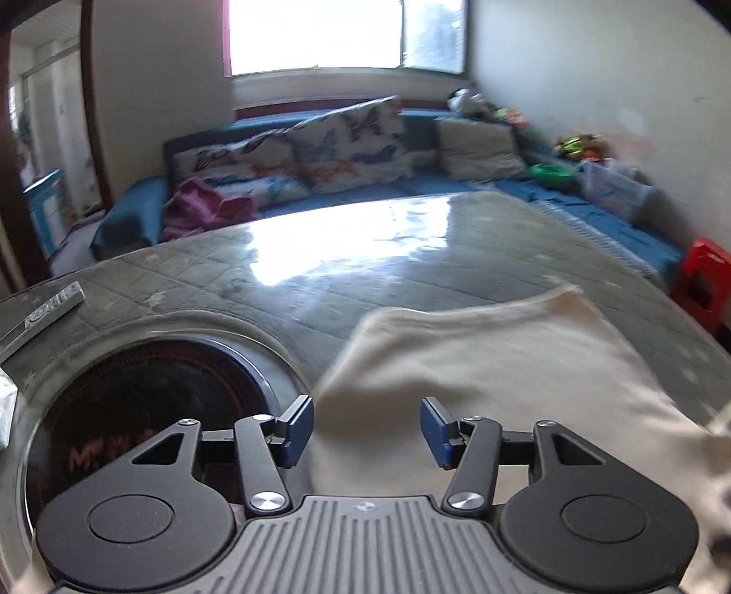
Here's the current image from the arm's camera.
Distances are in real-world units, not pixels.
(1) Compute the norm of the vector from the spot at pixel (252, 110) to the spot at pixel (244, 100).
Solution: 0.370 metres.
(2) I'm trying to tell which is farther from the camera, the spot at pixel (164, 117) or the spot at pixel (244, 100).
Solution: The spot at pixel (244, 100).
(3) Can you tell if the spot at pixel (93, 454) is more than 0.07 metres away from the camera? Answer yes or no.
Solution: Yes.
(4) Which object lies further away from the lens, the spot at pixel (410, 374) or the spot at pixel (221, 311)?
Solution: The spot at pixel (221, 311).
